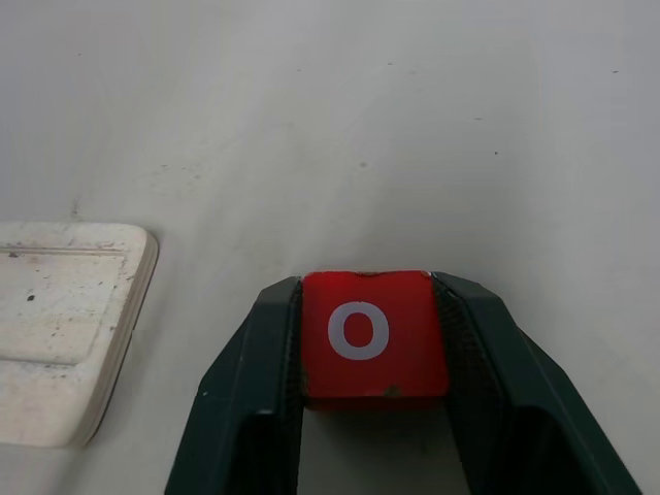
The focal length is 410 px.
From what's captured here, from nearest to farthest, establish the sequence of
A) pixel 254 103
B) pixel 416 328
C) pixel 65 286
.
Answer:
pixel 416 328 → pixel 65 286 → pixel 254 103

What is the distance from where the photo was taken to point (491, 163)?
4.59 inches

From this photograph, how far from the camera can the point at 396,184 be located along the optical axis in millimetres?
117

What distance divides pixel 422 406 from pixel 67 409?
0.08 metres

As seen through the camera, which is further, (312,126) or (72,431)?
(312,126)

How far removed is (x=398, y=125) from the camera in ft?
0.42

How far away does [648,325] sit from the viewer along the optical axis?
9.0 centimetres

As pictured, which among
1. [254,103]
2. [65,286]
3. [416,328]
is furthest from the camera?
[254,103]

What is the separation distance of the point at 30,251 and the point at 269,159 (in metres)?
0.08

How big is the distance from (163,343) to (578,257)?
0.348 ft

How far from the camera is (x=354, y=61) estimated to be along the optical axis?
0.476ft

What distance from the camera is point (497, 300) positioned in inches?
3.01

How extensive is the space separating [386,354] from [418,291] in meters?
0.02

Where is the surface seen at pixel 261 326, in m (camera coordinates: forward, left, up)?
(0.073, 0.011, -0.014)

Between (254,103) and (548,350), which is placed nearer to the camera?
(548,350)

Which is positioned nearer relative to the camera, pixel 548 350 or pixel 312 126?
pixel 548 350

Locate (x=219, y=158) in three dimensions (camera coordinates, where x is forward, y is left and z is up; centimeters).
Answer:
(13.1, 3.4, 2.9)

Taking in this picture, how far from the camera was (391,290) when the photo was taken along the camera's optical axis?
9.2cm

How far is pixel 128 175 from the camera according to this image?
13.2 cm

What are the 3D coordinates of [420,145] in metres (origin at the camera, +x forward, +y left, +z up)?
(0.123, -0.029, 0.031)

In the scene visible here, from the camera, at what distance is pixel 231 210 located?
0.12 metres
